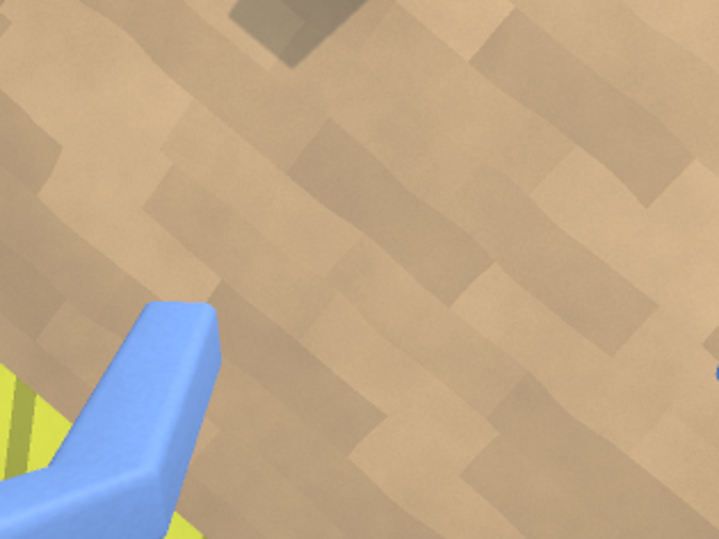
1. Estimate the camera's range to the surface at (263,416). (Unit: cm) Number only.
27
2. I'd like the distance from the camera to the surface at (432,133). (Unit: cm) Number only.
24
3. How far is the surface at (674,508) from me, looking through this camera in cm? Number only.
24
4. At what distance from the camera does the surface at (441,531) appear in cm? Number only.
26
5. At what distance from the camera does the surface at (425,90) appear in cm? Number only.
24
